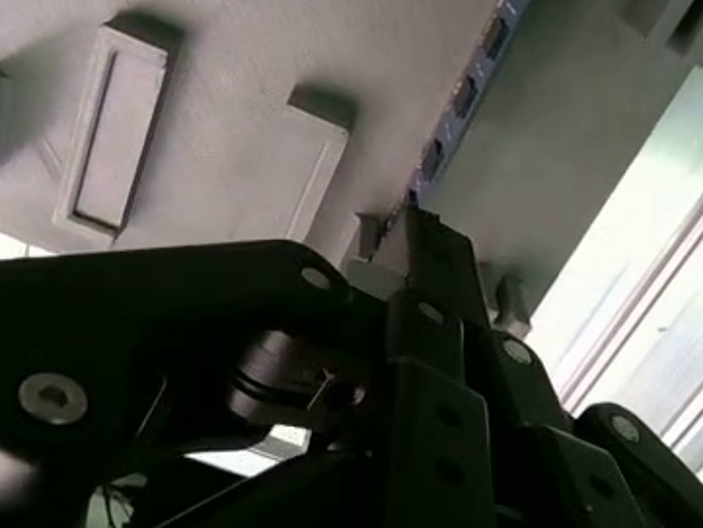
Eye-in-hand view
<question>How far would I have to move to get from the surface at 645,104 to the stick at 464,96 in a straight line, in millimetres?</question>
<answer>It comes to 51 mm.</answer>
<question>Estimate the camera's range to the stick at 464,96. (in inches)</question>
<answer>It's roughly 7.3 in from the lens.</answer>
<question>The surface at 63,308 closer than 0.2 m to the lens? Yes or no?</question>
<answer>Yes</answer>
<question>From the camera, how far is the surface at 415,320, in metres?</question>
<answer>Maybe 0.118 m.</answer>
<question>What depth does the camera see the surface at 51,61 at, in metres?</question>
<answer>About 0.201 m from the camera.</answer>
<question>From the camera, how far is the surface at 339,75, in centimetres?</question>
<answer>Depth: 19.9 cm.</answer>
